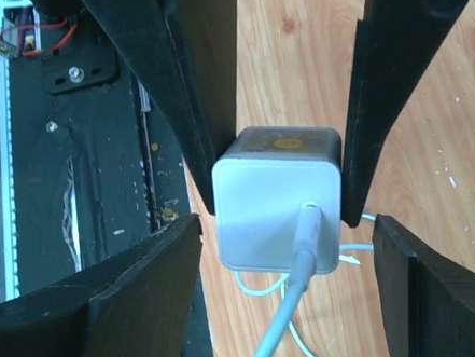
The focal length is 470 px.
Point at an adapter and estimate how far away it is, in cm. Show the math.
Position in the image: (278, 168)
Edges: (214, 200), (340, 200)
Size in pixels = 340 - 214 = 126 px
Actual size ≈ 3.2 cm
Depth = focal length × actual size / size in pixels = 470 × 3.2 / 126 = 11.9 cm
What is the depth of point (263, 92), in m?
0.405
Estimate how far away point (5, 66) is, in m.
0.439
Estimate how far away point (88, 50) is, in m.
0.427
